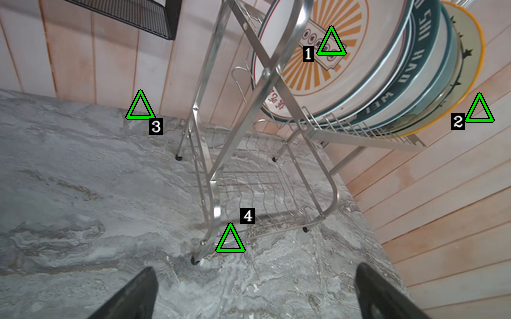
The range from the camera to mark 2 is 548 millimeters.
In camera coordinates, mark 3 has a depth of 502 millimeters.
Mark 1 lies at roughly 244 millimeters from the camera.
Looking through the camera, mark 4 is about 426 millimeters away.
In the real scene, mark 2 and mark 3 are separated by 910 millimeters, point to point.
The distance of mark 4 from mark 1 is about 375 millimeters.
